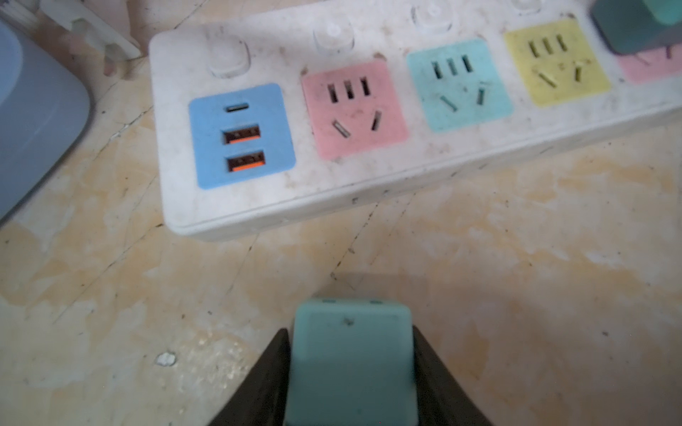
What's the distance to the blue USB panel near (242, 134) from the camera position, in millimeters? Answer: 91 mm from the camera.
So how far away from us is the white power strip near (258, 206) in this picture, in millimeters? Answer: Close to 81 mm.
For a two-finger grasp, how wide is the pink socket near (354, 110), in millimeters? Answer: I'd say 34 mm.
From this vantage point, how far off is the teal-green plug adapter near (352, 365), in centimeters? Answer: About 7 cm.
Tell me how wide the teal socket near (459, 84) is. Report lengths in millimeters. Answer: Just about 33 mm.
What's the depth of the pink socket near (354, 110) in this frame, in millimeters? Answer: About 89 mm.
